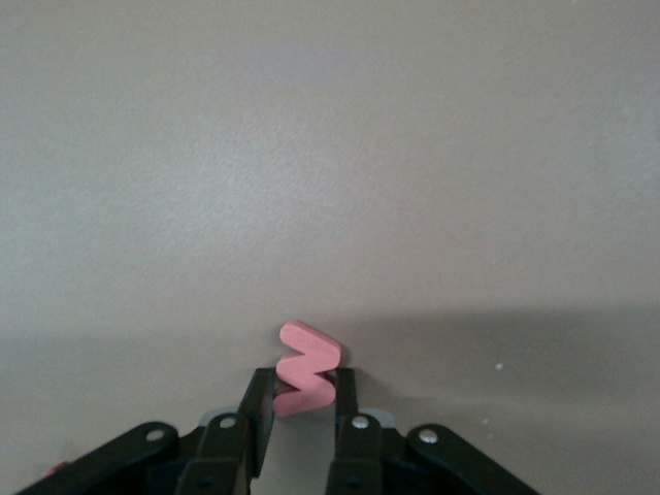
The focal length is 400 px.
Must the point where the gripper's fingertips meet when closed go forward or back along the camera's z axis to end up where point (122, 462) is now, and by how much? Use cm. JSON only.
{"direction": "back", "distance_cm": 6.4}

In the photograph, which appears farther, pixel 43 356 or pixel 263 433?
pixel 43 356

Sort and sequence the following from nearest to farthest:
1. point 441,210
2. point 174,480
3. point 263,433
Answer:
point 174,480 < point 263,433 < point 441,210

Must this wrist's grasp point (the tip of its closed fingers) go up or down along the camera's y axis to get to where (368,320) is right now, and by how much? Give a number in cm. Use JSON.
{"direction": "up", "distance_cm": 3.1}

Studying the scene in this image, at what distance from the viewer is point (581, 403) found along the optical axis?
148mm

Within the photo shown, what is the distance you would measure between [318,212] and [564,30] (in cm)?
11.9

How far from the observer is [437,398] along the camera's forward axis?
0.155 m

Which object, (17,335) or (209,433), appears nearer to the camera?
(209,433)

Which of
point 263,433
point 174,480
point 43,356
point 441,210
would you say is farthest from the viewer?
point 43,356

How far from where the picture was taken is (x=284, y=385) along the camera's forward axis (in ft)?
0.522

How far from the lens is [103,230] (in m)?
0.176

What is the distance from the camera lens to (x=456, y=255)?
0.155 metres

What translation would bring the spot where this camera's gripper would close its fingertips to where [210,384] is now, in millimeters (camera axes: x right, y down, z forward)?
(-40, -3, 3)

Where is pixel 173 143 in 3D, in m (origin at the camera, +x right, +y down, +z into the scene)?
(-0.069, -0.046, 0.173)

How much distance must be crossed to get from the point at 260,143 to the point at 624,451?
0.183 m

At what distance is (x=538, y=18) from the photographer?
154mm

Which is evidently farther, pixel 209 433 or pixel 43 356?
pixel 43 356

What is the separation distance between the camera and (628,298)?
5.78 inches

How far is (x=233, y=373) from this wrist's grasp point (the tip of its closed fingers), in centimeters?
3.2

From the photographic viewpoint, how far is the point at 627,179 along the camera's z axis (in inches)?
5.83

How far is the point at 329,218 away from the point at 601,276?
106mm

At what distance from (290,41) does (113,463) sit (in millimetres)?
161

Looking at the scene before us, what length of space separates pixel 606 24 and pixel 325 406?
184mm

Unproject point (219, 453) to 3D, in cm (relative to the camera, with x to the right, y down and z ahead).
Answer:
(-3.0, 5.4, 10.4)

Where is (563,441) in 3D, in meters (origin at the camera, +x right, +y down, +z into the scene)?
(0.087, 0.072, 0.148)

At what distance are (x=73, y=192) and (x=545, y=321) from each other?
0.677 feet

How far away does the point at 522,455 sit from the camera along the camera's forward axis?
150mm
